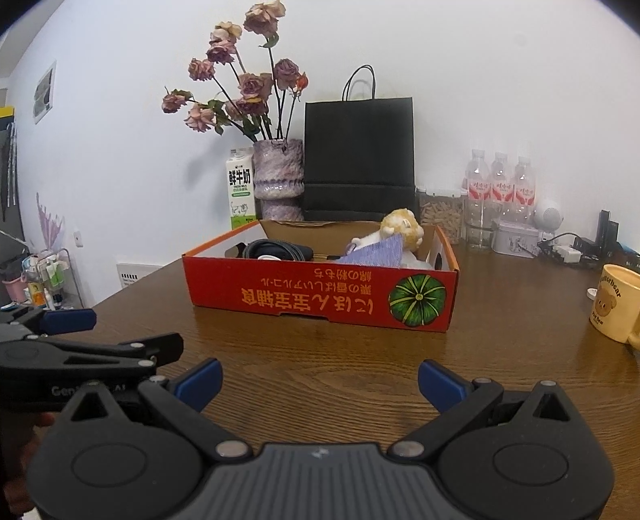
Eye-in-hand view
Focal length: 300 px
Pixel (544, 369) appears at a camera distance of 220 millimetres.
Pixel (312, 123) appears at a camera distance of 654 millimetres.
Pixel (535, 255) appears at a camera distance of 543 millimetres.
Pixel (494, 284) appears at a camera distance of 418 millimetres.
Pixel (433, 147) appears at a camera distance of 683 millimetres.
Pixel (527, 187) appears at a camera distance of 589 millimetres.
